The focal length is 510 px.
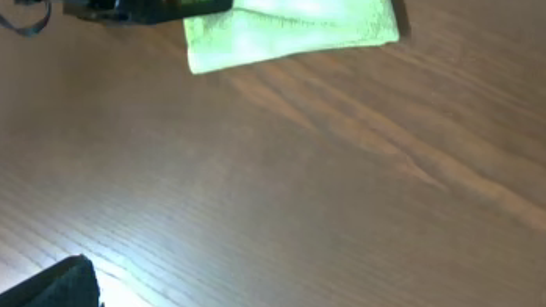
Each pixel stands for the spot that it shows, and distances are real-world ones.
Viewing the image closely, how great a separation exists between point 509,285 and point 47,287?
34.5cm

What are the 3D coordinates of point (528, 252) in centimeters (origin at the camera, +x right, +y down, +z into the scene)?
(18.5, 7.2, 35.6)

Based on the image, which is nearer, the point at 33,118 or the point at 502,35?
the point at 502,35

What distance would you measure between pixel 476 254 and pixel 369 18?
18.9cm

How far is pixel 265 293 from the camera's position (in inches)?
14.60

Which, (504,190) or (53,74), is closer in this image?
(504,190)

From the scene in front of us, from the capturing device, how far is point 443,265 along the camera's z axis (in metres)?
0.361

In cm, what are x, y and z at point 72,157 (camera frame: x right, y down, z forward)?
(-14.6, 0.2, 39.3)

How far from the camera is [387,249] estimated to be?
0.366 m

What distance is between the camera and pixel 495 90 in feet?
1.214

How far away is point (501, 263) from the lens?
0.357m

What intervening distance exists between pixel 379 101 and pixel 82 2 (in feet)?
0.698

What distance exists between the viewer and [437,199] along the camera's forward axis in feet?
1.200

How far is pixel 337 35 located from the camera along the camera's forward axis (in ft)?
1.224

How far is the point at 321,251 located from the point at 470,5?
8.70 inches

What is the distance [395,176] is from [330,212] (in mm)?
54

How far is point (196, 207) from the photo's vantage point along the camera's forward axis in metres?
0.381

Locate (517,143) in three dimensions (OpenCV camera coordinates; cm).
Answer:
(18.3, -0.7, 36.4)

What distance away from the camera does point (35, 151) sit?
39.6cm

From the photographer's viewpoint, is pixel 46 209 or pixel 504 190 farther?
pixel 46 209

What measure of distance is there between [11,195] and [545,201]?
391 mm
